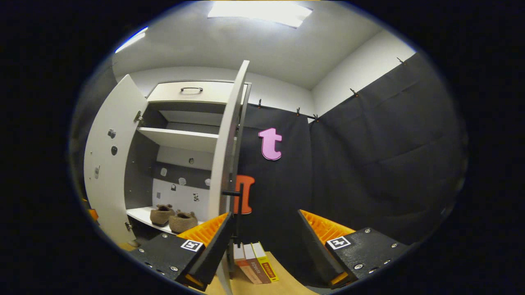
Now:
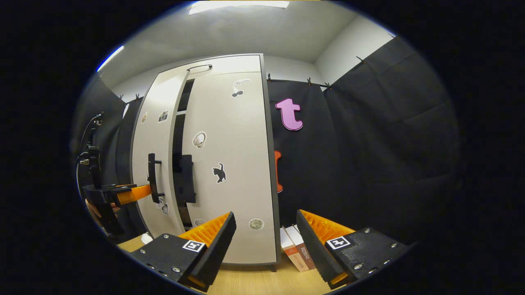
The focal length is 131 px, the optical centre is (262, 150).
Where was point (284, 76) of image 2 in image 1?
[276, 103]
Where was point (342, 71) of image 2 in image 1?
[333, 103]
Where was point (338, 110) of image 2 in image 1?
[320, 143]
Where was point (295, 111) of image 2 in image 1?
[276, 141]
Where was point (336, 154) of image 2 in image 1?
[309, 187]
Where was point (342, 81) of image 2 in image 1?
[330, 115]
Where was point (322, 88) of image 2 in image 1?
[309, 120]
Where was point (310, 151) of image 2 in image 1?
[283, 181]
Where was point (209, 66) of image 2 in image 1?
[200, 90]
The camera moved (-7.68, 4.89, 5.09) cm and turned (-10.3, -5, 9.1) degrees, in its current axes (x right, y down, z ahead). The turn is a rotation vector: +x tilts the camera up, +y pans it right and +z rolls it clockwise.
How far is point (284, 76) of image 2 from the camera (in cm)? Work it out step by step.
Same point in image 1: (276, 103)
Lens distortion: too large to triangulate
Depth ≈ 153.2 cm
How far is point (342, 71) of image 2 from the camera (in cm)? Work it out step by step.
Same point in image 1: (333, 103)
Lens distortion: too large to triangulate
Depth ≈ 113.6 cm
